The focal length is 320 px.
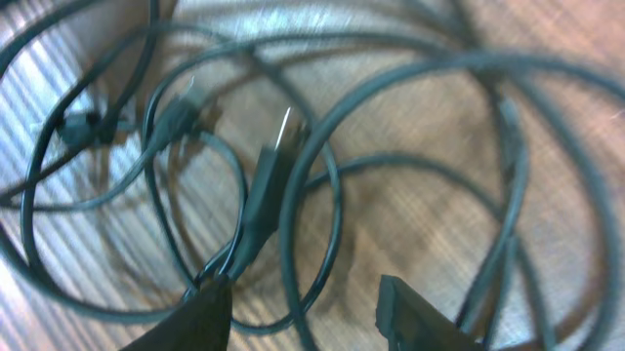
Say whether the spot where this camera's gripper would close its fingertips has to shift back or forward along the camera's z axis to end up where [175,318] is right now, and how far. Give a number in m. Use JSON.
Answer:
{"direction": "back", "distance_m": 0.029}

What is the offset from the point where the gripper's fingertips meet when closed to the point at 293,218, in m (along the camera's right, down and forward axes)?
(-0.005, -0.019, 0.017)

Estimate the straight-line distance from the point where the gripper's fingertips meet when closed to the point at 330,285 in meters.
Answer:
0.018

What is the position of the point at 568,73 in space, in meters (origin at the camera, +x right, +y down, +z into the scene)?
(0.077, -0.030, 0.093)

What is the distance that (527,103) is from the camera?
9.6cm

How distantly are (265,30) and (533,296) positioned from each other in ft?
0.409

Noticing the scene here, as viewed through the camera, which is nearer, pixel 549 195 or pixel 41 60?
pixel 549 195

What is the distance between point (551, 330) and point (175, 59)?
15.7cm

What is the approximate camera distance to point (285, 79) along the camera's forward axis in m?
0.111

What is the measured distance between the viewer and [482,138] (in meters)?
0.099

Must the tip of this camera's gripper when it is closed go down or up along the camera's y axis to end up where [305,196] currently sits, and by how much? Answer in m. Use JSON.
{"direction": "up", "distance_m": 0.027}

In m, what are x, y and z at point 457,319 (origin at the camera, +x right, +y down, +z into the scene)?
(0.048, 0.047, 0.102)

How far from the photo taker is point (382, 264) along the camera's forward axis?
0.107 metres

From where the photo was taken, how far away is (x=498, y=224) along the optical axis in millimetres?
99

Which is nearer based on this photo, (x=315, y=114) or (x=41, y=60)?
(x=315, y=114)

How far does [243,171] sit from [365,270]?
0.056 meters

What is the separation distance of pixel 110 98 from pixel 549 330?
17.6cm

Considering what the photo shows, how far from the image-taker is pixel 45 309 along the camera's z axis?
0.138m

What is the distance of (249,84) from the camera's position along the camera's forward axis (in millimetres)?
114

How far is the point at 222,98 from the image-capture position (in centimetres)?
11.6

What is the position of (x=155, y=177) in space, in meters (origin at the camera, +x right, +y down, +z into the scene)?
(-0.060, 0.001, 0.124)

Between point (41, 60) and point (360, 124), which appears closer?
point (360, 124)

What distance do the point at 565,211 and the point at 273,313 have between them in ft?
0.332

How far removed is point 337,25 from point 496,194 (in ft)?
0.248

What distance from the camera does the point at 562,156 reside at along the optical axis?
94 mm
